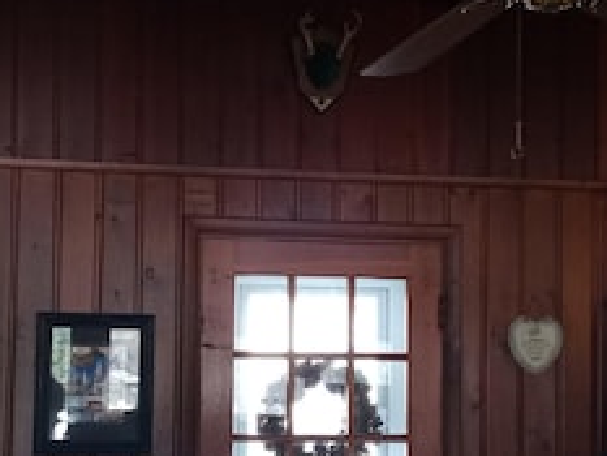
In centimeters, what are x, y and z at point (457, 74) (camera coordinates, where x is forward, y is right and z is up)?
(411, 51, 51)

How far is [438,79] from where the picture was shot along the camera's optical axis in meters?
4.09

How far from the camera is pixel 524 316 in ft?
13.3

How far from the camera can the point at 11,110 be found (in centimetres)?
379

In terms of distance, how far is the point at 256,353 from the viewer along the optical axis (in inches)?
154

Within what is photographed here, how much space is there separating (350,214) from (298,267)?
0.79ft

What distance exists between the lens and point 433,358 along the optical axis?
401 cm

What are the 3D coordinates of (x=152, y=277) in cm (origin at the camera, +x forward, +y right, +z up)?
(384, -48, -16)

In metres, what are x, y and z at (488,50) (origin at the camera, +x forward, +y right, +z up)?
(4.14, 0.62, 0.59)

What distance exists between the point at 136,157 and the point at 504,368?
4.52 ft

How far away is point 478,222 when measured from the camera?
4070 millimetres

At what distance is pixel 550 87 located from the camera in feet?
13.7

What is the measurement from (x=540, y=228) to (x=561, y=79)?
1.68 ft

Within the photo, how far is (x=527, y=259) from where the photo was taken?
13.4ft

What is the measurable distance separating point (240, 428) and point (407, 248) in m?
0.81

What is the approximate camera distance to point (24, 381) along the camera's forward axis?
3.73 meters

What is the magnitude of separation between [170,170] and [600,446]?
5.53ft

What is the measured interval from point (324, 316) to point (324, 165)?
19.3 inches
